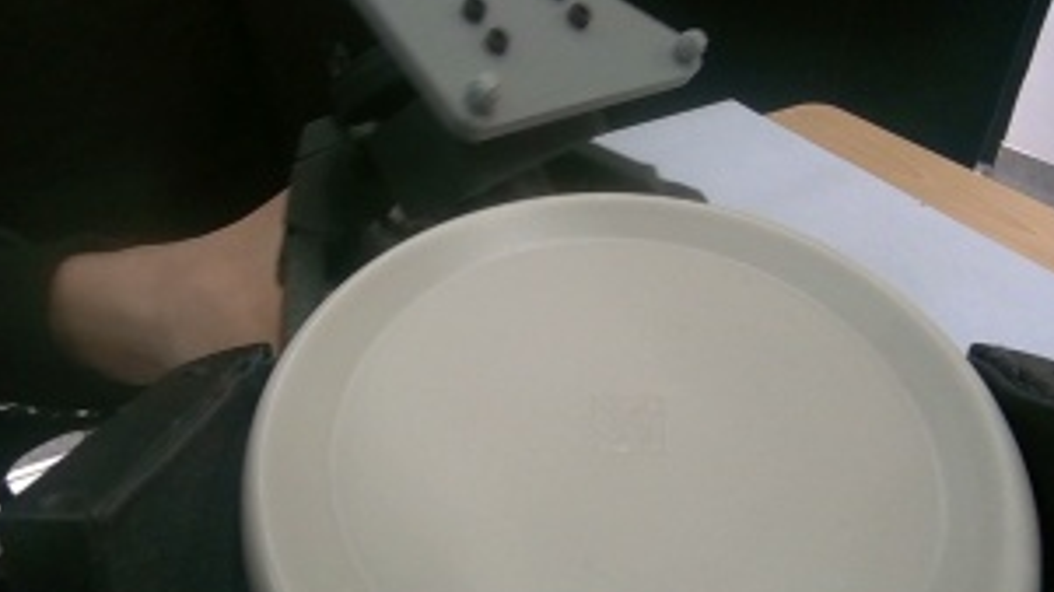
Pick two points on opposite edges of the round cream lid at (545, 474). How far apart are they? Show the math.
Physical size: about 7.3 cm
Edges: (246, 474), (1024, 474)
Size in pixels = 1024 - 246 = 778 px
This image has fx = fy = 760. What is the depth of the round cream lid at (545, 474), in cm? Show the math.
Depth = focal length * physical size / size in pixels = 760 * 7.3 / 778 = 7.1 cm
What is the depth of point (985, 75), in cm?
135.9
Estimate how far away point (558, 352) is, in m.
0.082
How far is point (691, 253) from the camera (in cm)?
9.3
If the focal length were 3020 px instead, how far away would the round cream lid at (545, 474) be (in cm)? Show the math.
Depth = focal length * physical size / size in pixels = 3020 * 7.3 / 778 = 28.3 cm
